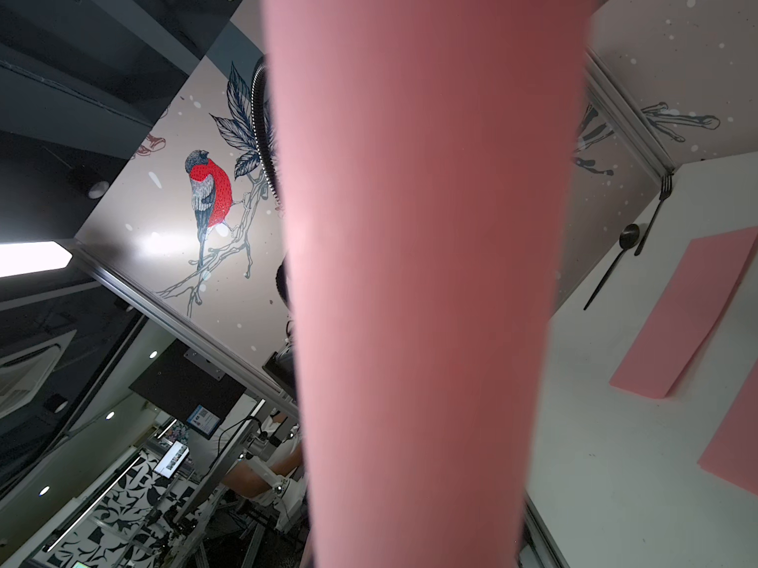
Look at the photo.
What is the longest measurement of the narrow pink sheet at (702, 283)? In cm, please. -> 30.4cm
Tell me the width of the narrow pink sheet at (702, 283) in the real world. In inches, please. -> 3.7in
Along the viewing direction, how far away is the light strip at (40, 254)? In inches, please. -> 24.1in
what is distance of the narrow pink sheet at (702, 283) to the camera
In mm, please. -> 536mm
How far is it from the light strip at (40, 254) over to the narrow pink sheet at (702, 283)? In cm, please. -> 115.3cm
